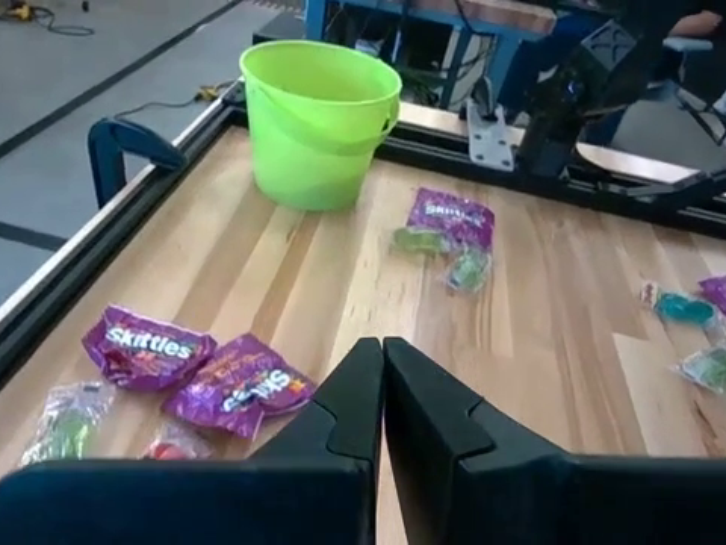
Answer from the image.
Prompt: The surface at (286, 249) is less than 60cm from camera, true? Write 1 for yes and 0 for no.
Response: 1

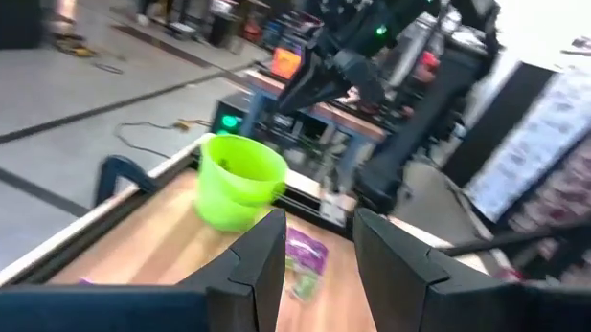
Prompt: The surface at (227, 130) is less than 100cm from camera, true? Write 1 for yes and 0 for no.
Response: 0

